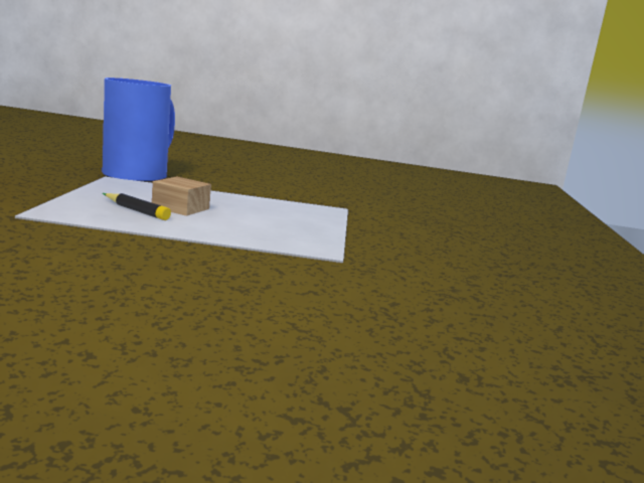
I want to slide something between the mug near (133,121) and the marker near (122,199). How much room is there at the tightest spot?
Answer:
4.1 inches.
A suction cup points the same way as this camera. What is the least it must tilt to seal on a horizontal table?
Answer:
74°.
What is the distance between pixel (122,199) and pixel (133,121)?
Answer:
5.8 inches.
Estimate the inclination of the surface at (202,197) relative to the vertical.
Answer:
0°.
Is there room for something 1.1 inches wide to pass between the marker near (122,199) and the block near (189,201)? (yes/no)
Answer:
No.
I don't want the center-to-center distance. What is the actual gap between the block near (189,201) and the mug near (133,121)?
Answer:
3.9 inches.
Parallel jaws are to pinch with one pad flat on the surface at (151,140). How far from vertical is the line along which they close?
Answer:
90°.
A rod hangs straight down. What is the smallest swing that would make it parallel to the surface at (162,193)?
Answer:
0°.
